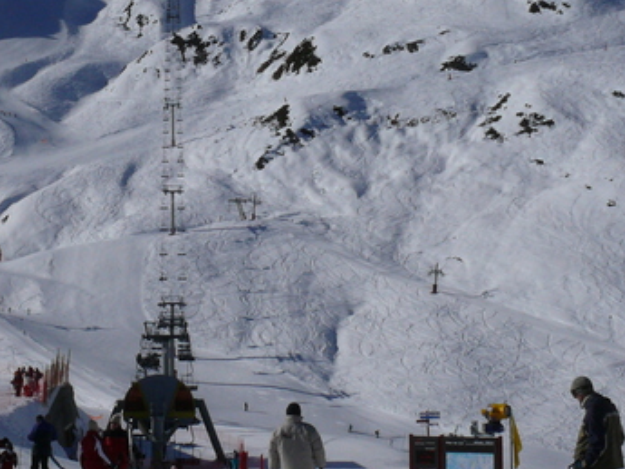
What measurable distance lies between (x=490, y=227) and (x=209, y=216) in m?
18.5

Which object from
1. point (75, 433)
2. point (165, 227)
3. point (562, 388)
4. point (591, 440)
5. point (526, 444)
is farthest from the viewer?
point (165, 227)

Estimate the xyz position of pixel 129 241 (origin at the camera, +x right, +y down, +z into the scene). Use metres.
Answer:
(-10.98, 0.44, 72.35)

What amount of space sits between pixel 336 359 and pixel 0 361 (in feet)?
51.4

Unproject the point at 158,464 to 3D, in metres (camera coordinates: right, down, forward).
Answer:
(-3.69, 5.49, 29.13)

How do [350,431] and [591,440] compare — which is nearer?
[591,440]

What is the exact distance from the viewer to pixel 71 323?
62147 mm

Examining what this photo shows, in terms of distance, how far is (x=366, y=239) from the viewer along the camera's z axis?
238 feet

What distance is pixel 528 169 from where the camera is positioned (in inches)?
3000

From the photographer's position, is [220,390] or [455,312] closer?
[220,390]

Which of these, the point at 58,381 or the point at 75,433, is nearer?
the point at 75,433

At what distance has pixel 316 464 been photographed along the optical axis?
12.7m

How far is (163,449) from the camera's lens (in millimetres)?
30674

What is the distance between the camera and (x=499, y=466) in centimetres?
2003

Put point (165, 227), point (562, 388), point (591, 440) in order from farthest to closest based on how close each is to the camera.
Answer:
point (165, 227) > point (562, 388) > point (591, 440)

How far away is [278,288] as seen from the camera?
65.0m

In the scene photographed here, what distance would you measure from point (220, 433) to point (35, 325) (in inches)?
841

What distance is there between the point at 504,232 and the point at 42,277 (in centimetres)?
2665

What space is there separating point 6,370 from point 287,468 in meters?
42.1

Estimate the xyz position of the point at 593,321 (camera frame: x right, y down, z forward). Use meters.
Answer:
(13.63, 4.20, 60.62)

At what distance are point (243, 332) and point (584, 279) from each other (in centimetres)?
1781

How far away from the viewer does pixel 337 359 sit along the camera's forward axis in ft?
191

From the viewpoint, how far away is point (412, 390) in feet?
175
